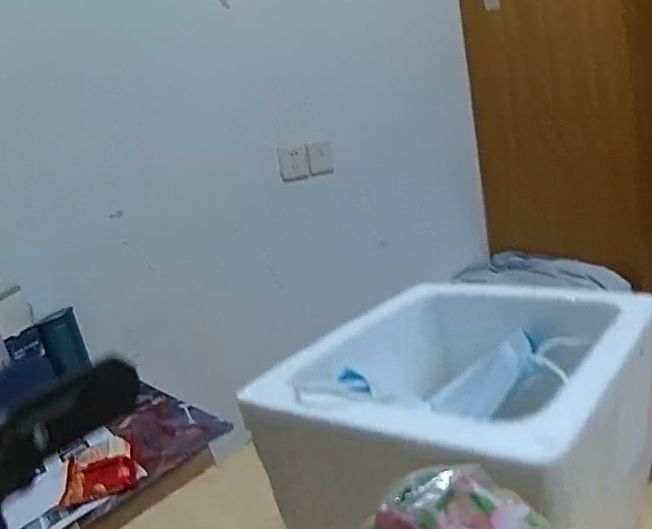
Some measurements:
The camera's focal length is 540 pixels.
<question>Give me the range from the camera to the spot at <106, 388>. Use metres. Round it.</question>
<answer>0.15</answer>
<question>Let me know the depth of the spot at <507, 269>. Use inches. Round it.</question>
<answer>70</answer>
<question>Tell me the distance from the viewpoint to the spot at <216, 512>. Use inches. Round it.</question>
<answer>17</answer>
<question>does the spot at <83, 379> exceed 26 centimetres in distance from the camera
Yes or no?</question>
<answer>No</answer>
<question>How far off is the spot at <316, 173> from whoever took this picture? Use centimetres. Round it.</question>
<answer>142</answer>
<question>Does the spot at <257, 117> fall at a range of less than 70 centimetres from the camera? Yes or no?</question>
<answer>No</answer>
